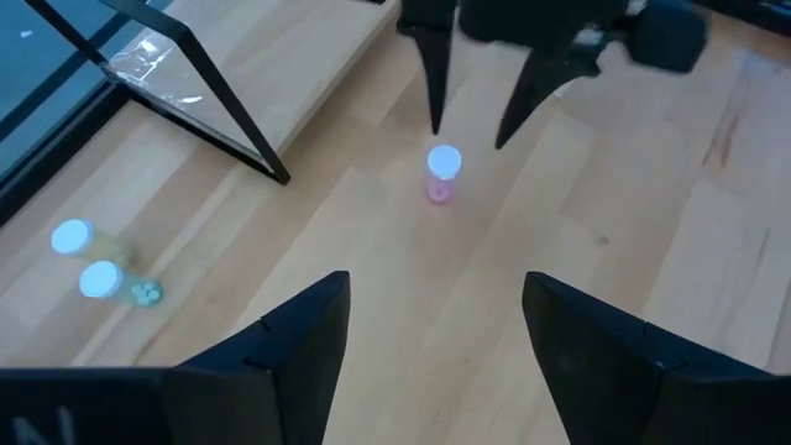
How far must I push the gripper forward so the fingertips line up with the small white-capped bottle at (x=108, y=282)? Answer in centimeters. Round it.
15 cm

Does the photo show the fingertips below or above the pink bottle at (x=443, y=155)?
below

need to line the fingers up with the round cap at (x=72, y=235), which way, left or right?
left

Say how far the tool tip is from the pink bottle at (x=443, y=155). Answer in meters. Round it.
0.21 m

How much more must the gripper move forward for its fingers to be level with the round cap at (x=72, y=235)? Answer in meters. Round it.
0.18 m

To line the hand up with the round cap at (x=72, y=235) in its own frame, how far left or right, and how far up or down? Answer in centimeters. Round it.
left by 25 cm, then down by 5 cm

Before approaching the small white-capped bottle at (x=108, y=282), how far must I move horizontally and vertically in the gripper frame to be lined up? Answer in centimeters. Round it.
left by 22 cm, then down by 8 cm

